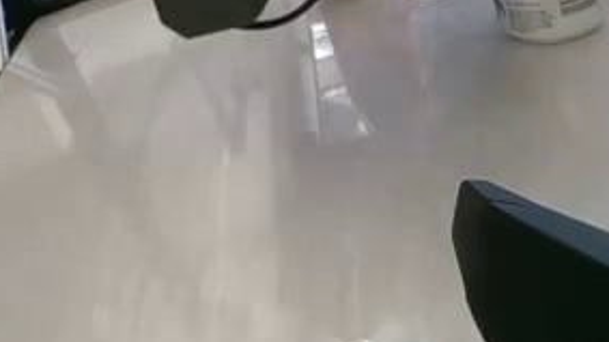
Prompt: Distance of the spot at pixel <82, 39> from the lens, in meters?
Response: 0.671 meters

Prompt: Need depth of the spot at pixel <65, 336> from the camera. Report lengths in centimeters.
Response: 34.8 centimeters

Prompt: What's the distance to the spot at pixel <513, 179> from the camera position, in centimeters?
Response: 34.7 centimeters

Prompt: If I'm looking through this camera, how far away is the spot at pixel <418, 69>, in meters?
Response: 0.443 meters

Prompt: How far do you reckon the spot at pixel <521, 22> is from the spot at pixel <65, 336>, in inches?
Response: 11.9 inches

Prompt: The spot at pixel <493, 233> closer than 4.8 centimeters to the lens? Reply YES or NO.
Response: NO

